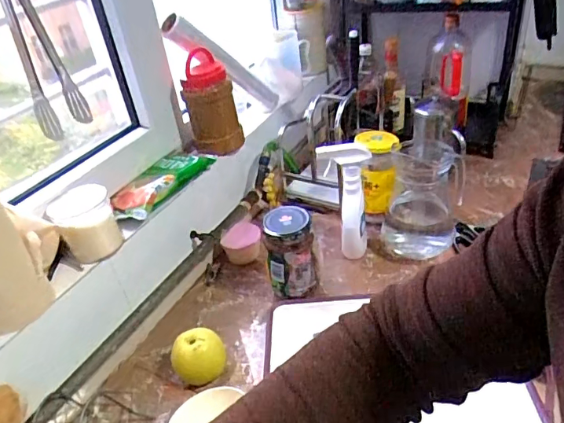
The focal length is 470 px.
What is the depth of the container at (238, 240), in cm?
92.6
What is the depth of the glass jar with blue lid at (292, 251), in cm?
80.4
